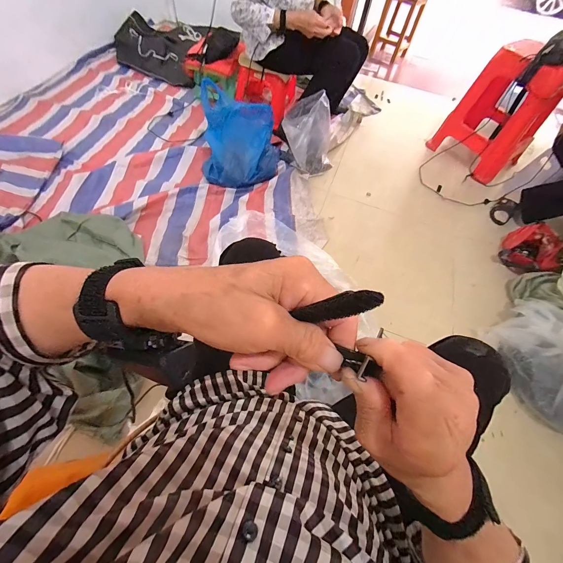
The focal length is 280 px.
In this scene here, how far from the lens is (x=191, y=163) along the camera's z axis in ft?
4.543

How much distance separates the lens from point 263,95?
1.755m

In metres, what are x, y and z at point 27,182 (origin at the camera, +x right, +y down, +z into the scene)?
(-1.176, -0.460, 1.317)

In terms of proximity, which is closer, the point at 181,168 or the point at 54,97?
the point at 181,168

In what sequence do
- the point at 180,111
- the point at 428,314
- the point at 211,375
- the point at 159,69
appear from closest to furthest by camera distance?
the point at 211,375 → the point at 428,314 → the point at 180,111 → the point at 159,69

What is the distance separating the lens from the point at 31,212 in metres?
1.165

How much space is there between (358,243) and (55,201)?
4.246 ft

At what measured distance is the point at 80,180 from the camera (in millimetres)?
1250

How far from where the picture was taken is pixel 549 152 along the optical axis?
1.369 meters

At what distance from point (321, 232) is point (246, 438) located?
3.372 ft

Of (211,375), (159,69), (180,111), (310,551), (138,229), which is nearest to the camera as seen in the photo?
(310,551)

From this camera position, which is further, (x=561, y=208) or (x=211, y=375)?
(x=561, y=208)

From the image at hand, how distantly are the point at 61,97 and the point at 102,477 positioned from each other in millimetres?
2222

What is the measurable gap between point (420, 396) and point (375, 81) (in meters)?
2.646

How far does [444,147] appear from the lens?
164.7 cm

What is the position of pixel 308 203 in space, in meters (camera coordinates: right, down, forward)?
(0.128, -0.366, 1.332)

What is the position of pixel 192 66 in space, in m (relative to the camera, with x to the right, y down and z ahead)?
(-0.472, -1.136, 1.502)

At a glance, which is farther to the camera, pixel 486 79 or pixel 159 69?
pixel 159 69

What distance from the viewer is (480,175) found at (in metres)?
1.568

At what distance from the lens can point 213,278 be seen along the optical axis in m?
0.155

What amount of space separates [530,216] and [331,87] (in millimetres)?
1212

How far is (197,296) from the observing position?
5.86 inches

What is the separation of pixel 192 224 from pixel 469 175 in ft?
5.017
